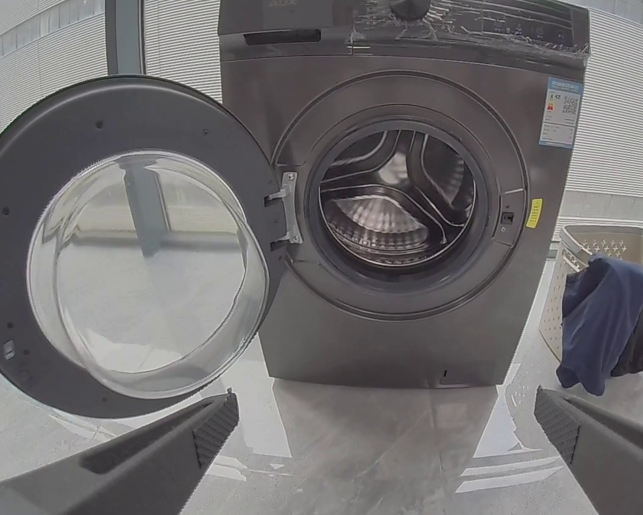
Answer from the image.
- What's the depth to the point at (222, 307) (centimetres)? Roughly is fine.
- 47 centimetres.
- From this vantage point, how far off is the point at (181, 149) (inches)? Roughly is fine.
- 14 inches.
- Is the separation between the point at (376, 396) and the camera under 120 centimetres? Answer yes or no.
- Yes.
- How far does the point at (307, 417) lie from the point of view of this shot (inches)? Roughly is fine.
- 28 inches.
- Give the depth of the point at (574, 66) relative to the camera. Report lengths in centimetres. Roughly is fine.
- 33 centimetres.
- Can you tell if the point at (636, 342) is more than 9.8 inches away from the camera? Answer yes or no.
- Yes.
